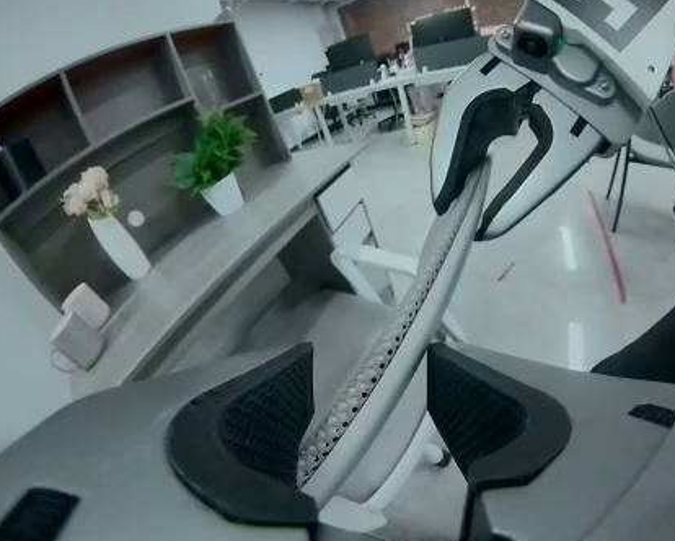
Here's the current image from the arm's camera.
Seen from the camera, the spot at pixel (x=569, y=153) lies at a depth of 9.4 centimetres.
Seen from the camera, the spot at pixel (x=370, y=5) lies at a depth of 327.4 centimetres.
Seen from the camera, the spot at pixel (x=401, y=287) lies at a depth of 119.2 centimetres.
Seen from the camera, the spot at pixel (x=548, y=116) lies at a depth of 9.6 centimetres.
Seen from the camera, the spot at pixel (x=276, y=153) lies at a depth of 93.1 centimetres.
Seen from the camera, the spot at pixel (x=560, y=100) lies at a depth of 8.9 centimetres.
